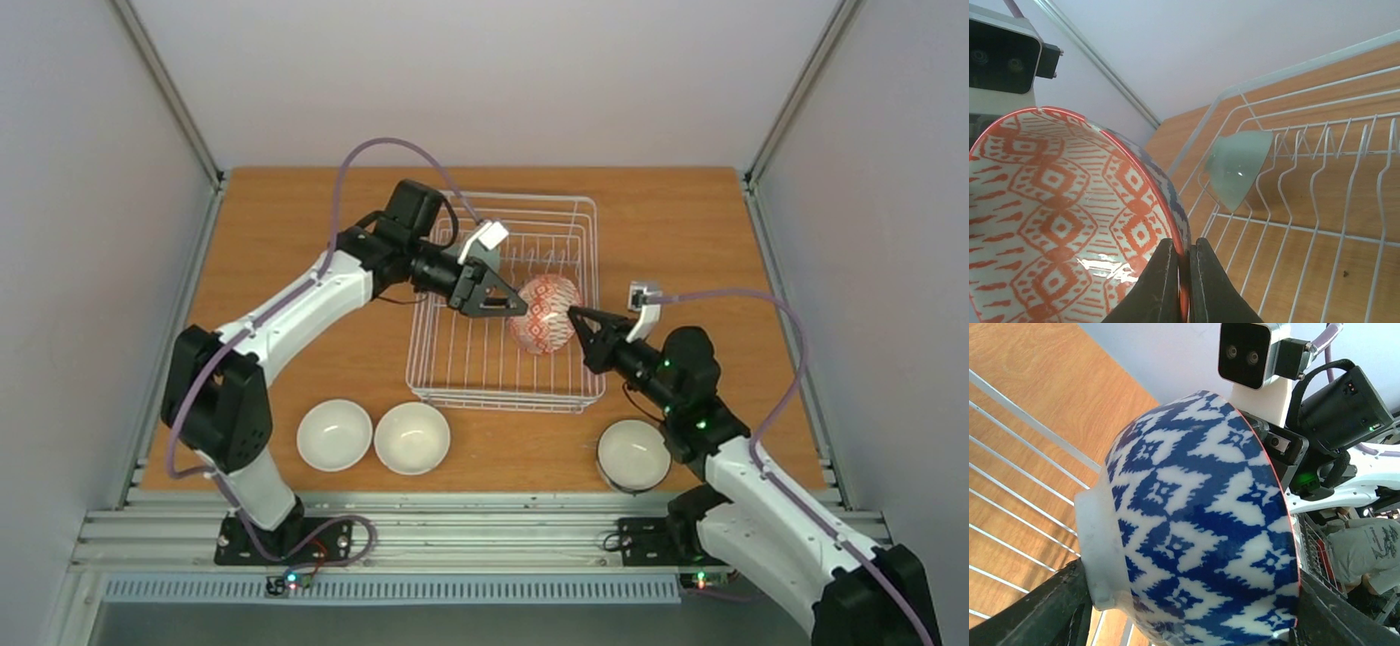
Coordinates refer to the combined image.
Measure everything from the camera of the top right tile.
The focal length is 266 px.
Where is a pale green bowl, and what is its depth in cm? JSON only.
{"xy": [1238, 168], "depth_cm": 31.2}
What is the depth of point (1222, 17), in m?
0.542
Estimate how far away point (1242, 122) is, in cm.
55.8
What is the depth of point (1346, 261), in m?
0.258
